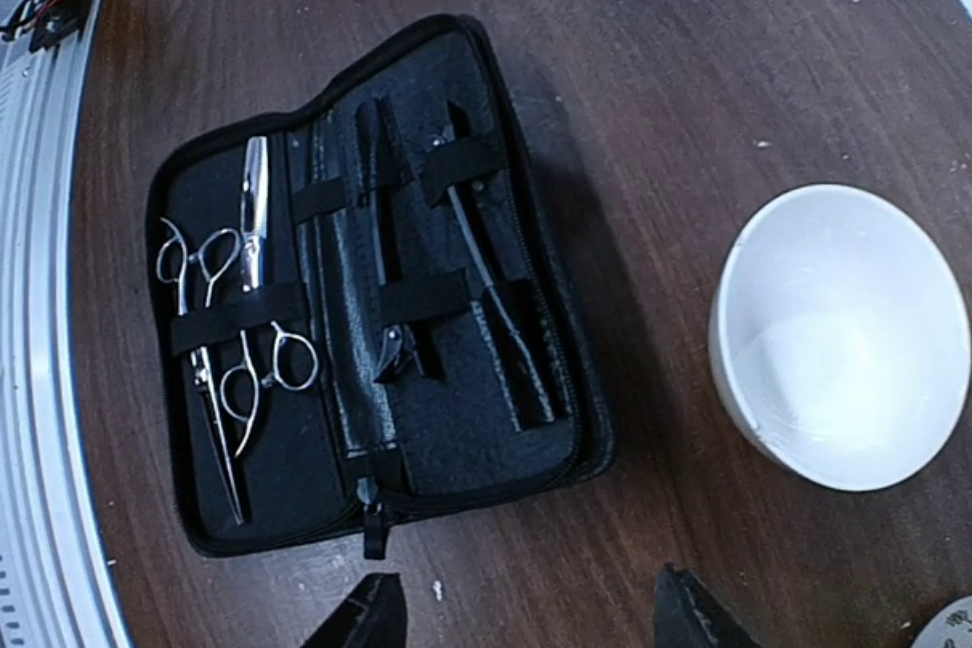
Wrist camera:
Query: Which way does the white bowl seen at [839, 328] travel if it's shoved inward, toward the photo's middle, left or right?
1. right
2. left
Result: 2
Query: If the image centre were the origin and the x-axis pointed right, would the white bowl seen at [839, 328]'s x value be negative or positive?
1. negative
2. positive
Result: 2
